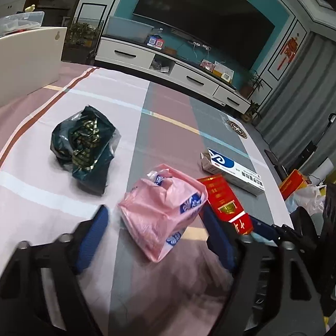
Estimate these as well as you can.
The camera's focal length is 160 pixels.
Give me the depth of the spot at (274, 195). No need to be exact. About 12 inches.
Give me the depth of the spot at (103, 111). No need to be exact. About 9 inches.
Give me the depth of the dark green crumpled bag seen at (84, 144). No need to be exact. About 5 inches.
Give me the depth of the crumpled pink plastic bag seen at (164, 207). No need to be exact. About 4 inches.
